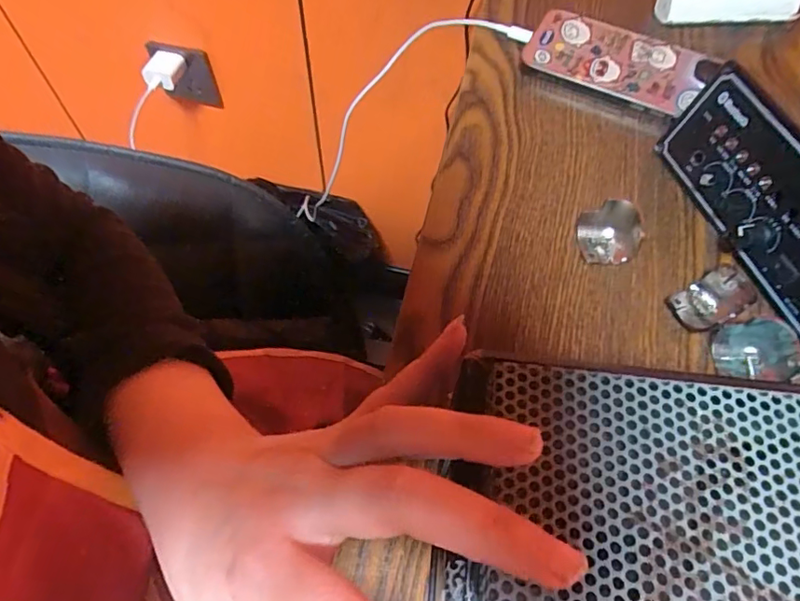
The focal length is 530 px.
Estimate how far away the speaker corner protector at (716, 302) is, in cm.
27.3
